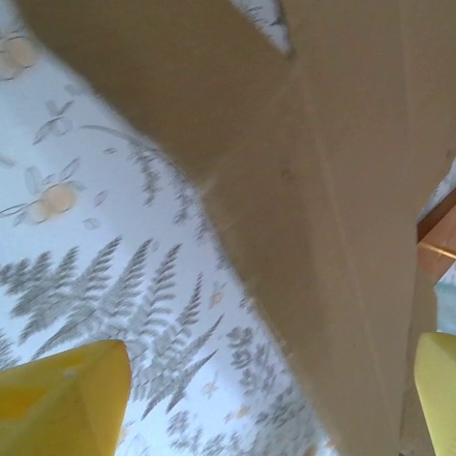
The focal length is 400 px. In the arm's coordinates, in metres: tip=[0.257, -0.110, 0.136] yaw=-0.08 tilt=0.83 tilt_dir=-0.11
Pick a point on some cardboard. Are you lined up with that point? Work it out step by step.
Cardboard: at (314, 151)
Going straight down, the gripper lands at: (54, 203)
Offset right in the picture ~ 0.153 m
Offset up in the picture ~ -0.014 m (as if seen from straight overhead; perspective puts the point's pixel above the landing spot)
Picture right, in the arm's axes = (cos(yaw), sin(yaw)) = (cos(-0.08), sin(-0.08)) = (0.997, -0.080)
Picture up, in the arm's axes = (-sin(yaw), cos(yaw)) = (0.080, 0.997)
Move = offset right * picture right + offset up * picture up = 0.153 * (0.997, -0.080) + (-0.014) * (0.080, 0.997) = (0.151, -0.026) m
Goal = tip + move = (0.257, -0.110) + (0.151, -0.026) = (0.408, -0.136) m
Distance to move = sqrt(0.151**2 + (-0.026)**2) = 0.153 m
Lined up (within 0.02 m)? 0.153 >= 0.02, so no
